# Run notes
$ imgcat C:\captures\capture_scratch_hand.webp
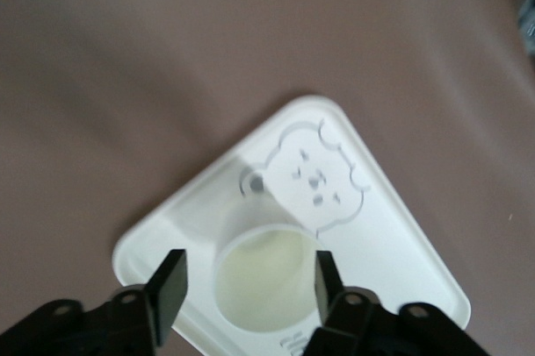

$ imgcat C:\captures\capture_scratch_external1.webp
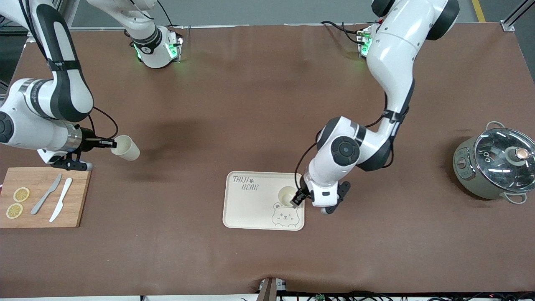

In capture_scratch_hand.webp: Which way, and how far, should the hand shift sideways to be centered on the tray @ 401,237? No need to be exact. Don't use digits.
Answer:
Right by one hundred thirty-one millimetres.
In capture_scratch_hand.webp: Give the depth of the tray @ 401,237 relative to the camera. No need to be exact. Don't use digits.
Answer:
Three hundred sixteen millimetres.
